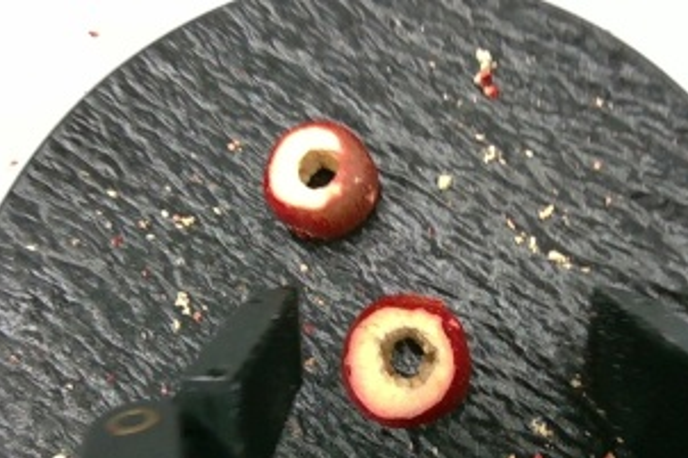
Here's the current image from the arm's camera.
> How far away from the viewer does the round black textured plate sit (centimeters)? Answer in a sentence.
By my estimate, the round black textured plate is 12.6 cm from the camera.
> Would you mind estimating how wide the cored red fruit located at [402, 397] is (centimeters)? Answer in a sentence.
The cored red fruit located at [402, 397] is roughly 2.9 cm across.
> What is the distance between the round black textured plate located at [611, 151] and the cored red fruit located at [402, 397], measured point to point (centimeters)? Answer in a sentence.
Going straight from the round black textured plate located at [611, 151] to the cored red fruit located at [402, 397] covers 8.1 cm.
